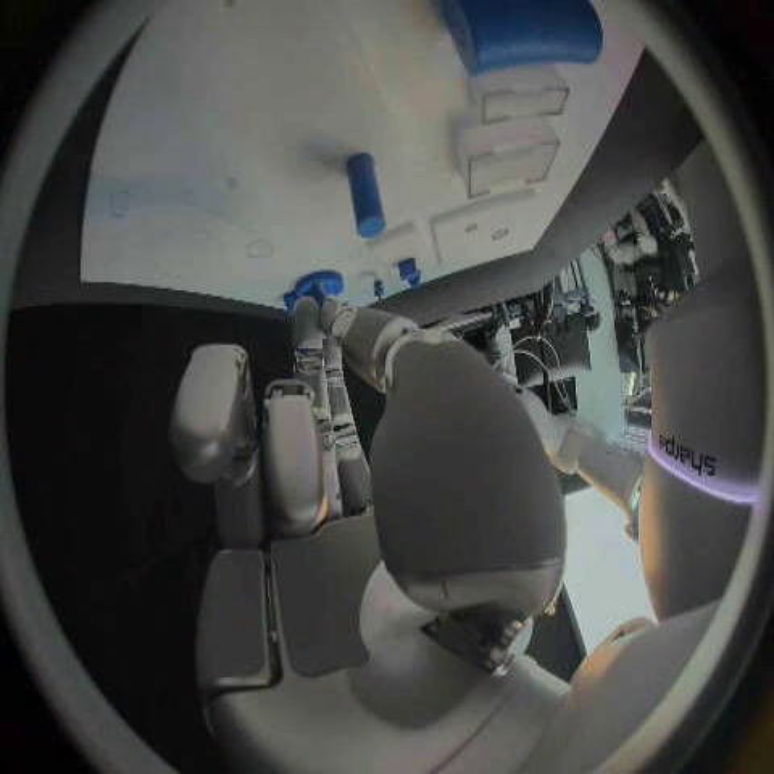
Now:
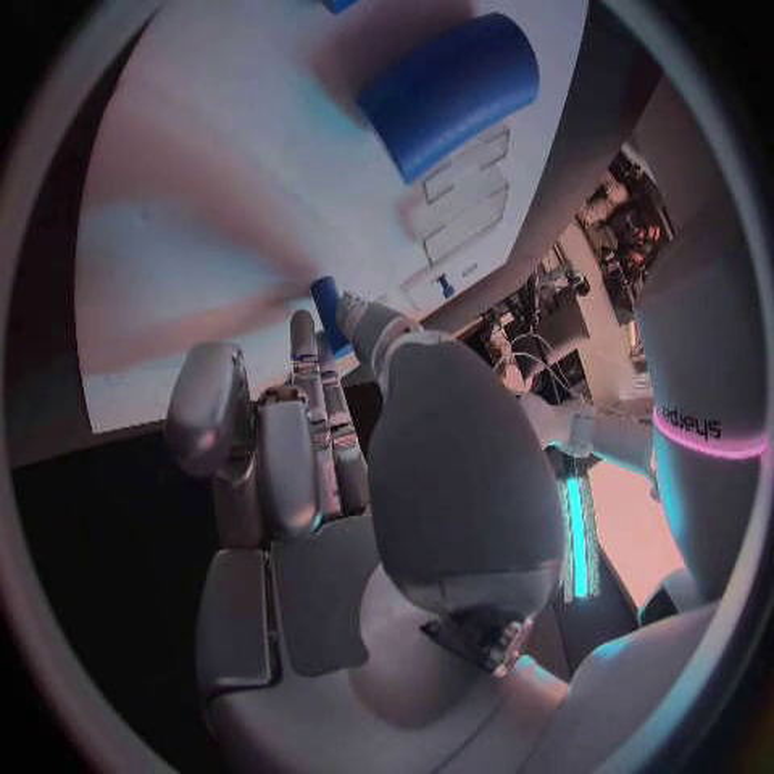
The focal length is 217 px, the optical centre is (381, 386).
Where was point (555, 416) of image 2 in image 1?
[551, 424]
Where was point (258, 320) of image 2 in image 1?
[284, 185]
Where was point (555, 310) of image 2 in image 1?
[563, 330]
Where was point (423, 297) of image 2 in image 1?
[448, 244]
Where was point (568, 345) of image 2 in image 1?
[569, 370]
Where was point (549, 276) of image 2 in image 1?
[564, 296]
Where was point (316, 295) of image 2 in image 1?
[353, 172]
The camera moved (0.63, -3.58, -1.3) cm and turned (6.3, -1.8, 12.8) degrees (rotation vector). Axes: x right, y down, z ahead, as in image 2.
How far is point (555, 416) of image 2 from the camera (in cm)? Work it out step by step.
Same point in image 1: (551, 424)
Lens distortion: too large to triangulate
Depth by eye ~ 43.1 cm
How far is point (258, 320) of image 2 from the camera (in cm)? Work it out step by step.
Same point in image 1: (284, 185)
Lens distortion: too large to triangulate
Depth by eye ~ 12.7 cm
